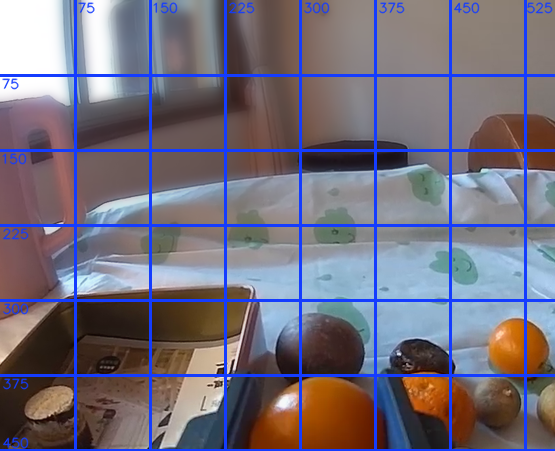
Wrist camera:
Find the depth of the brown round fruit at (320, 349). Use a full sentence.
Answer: The range from the camera to the brown round fruit at (320, 349) is 21 centimeters.
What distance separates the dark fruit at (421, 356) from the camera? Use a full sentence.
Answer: The dark fruit at (421, 356) has a depth from the camera of 21 centimeters.
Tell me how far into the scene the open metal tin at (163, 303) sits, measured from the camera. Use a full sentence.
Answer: The z-distance from the camera to the open metal tin at (163, 303) is 27 centimeters.
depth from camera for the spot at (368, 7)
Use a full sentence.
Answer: The estimated depth of the spot at (368, 7) from the camera is 230 centimeters.
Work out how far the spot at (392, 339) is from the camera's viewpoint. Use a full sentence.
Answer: Measured from the camera, the spot at (392, 339) is 26 centimeters away.
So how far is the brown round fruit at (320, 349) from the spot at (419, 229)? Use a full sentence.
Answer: Measured in 3D, the distance from the brown round fruit at (320, 349) to the spot at (419, 229) is 26 centimeters.
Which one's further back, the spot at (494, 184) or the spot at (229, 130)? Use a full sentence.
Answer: In terms of distance to the camera, between the spot at (494, 184) and the spot at (229, 130) the larger belongs to the spot at (229, 130).
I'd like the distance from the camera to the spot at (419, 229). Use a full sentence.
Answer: The camera is separated from the spot at (419, 229) by 43 centimeters.
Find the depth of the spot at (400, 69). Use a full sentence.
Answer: The distance from the camera to the spot at (400, 69) is 237 centimeters.
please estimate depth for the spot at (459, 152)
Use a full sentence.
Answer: From the viewpoint of this photo, the spot at (459, 152) is 239 centimeters away.
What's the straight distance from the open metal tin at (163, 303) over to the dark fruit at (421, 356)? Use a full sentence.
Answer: distance from the open metal tin at (163, 303) to the dark fruit at (421, 356) is roughly 17 centimeters
